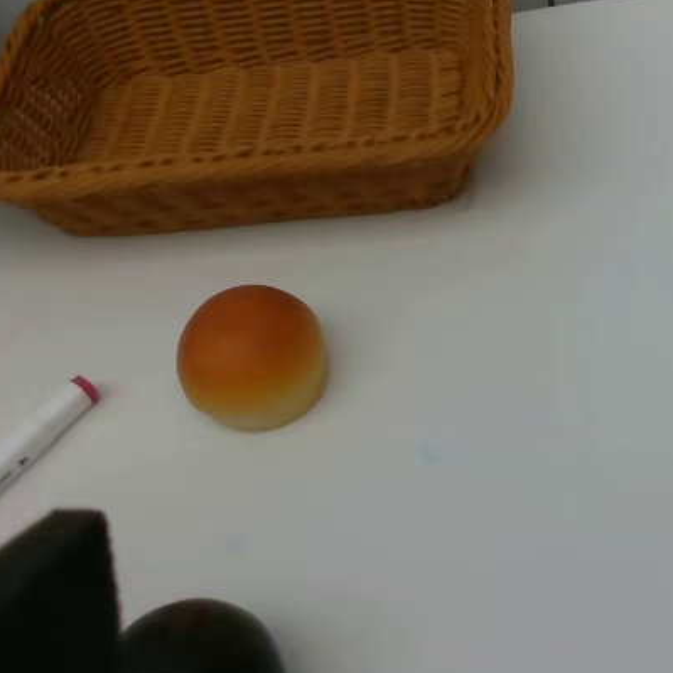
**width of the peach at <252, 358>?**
about 0.066 m

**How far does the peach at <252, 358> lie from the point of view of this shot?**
about 0.436 m

